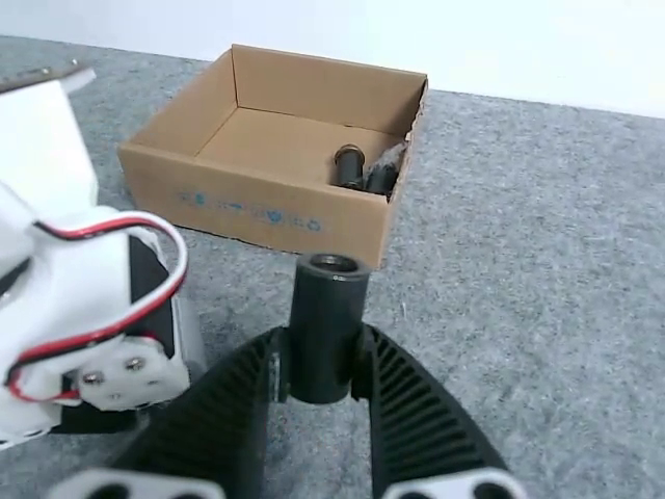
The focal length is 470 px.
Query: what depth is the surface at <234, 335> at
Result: 9.1 inches.
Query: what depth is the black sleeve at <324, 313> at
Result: 4.2 inches.
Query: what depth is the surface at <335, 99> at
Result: 14.1 inches.
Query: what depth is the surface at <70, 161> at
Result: 5.2 inches.
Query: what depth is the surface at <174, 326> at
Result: 5.3 inches.
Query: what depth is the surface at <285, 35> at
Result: 16.8 inches.
